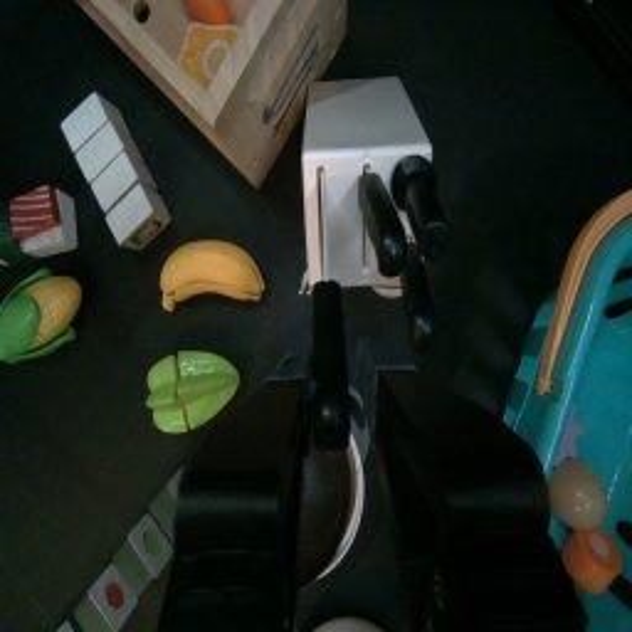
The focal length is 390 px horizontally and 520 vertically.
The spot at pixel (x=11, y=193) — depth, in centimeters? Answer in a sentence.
In camera coordinates, the spot at pixel (x=11, y=193) has a depth of 36.0 cm.

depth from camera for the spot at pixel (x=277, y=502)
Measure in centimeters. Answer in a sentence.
The distance from the camera to the spot at pixel (x=277, y=502) is 7.2 cm.

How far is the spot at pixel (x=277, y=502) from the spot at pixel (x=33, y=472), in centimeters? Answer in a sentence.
In the real scene, the spot at pixel (x=277, y=502) and the spot at pixel (x=33, y=472) are separated by 40.2 cm, point to point.

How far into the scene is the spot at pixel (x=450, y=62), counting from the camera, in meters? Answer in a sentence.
The depth of the spot at pixel (x=450, y=62) is 0.332 m.

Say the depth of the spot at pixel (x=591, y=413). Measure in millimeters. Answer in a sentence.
The spot at pixel (x=591, y=413) is at a depth of 329 mm.

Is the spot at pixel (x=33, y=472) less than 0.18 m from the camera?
No

